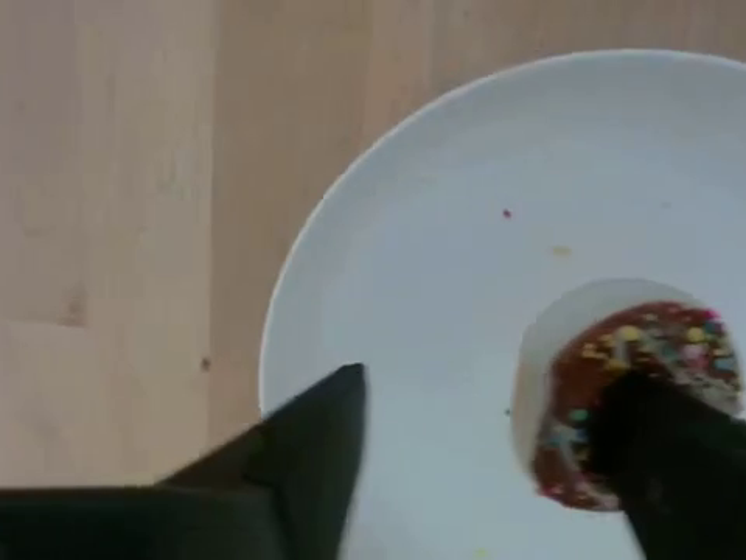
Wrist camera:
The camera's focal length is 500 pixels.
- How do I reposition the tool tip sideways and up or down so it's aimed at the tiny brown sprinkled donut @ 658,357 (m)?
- right 0.036 m, up 0.008 m
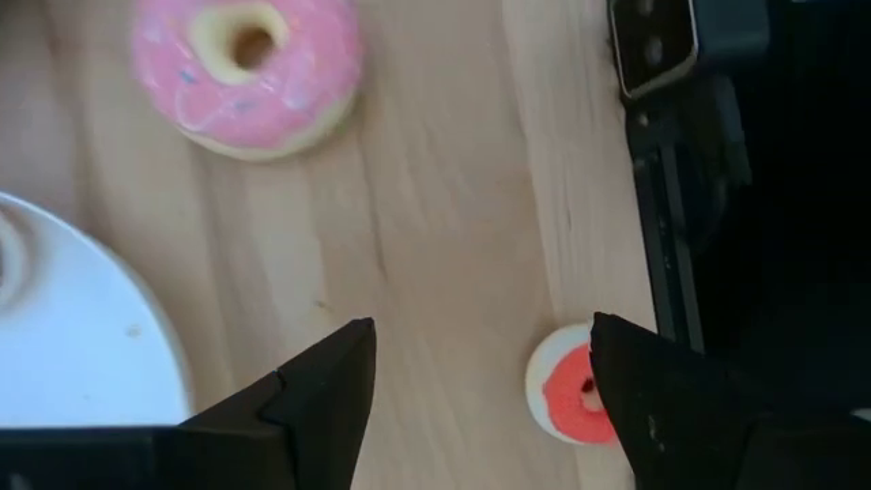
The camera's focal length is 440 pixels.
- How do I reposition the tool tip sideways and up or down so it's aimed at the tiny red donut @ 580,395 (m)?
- right 0.049 m, down 0.066 m
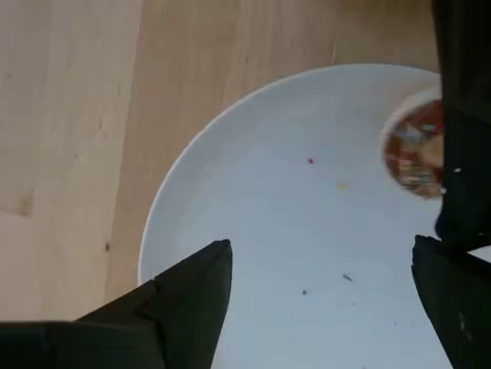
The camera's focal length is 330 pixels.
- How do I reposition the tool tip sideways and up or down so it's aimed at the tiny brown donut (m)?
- right 0.043 m, up 0.021 m
